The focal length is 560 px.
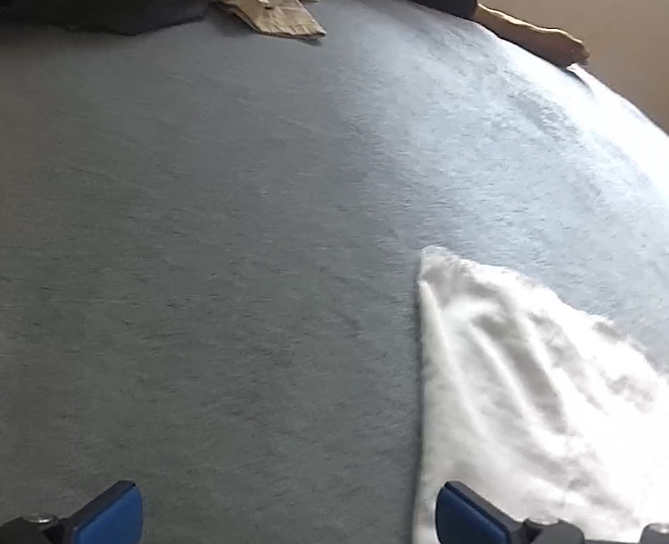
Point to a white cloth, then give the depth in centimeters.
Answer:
(567, 402), 29.4 centimeters

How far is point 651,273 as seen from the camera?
493mm

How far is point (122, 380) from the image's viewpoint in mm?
214

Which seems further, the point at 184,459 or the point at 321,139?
the point at 321,139

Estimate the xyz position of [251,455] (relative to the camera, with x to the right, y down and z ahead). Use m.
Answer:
(-0.034, 0.075, 0.217)

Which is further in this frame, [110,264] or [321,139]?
[321,139]

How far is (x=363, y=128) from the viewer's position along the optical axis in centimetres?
40.5

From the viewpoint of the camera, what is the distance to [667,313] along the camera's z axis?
462mm

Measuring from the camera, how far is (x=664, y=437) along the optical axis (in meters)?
0.319

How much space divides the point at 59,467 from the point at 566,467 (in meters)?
0.247

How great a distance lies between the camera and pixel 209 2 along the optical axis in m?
0.431

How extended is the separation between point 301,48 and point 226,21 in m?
0.069

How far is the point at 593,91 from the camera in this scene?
833 mm

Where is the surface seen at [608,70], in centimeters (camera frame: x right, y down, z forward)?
(84.8, -64.8, 149.7)

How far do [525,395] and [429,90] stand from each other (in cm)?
32.4

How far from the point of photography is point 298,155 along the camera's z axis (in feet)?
1.150

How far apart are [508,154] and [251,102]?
0.246 meters
